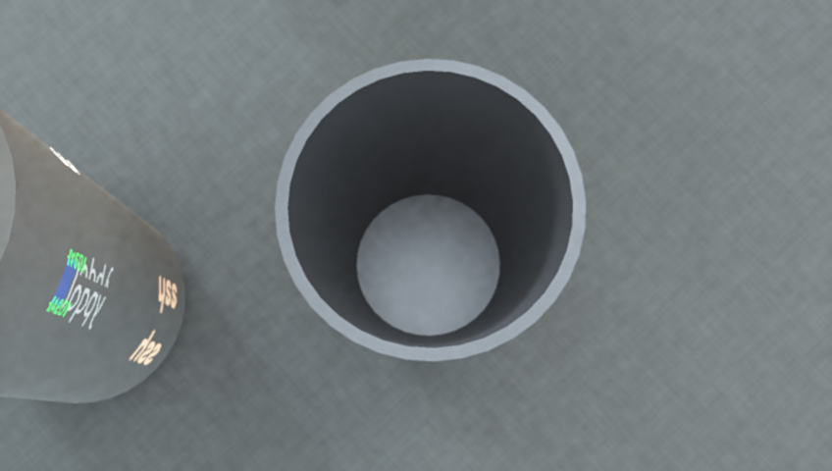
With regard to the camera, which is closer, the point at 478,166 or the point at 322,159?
the point at 322,159

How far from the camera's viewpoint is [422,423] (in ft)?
0.959

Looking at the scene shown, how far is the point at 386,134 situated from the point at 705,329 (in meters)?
0.122

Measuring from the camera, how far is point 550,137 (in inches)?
8.91

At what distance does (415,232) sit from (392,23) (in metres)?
0.074

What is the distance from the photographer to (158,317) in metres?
0.269

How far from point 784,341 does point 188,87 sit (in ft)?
0.688

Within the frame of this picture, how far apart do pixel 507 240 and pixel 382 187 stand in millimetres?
41

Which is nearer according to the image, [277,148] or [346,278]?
[346,278]

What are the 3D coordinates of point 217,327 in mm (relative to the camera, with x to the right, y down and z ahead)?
(-63, 29, 299)

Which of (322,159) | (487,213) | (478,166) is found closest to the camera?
(322,159)

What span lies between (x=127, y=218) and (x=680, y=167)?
174mm

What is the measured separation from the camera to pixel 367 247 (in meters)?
0.300

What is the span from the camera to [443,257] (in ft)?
0.981

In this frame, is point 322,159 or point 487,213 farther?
point 487,213

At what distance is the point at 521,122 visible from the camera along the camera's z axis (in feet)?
0.769

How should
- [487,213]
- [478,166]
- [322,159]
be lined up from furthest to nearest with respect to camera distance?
[487,213], [478,166], [322,159]

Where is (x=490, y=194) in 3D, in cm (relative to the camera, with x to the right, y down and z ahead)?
(2.2, -1.2, 28.3)

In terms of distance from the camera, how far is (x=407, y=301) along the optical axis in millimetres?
296

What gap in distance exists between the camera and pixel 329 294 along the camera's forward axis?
233mm

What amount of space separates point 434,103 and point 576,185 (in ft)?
0.150

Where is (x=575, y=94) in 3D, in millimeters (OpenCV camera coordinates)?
(53, -47, 314)

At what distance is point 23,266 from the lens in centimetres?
17.9
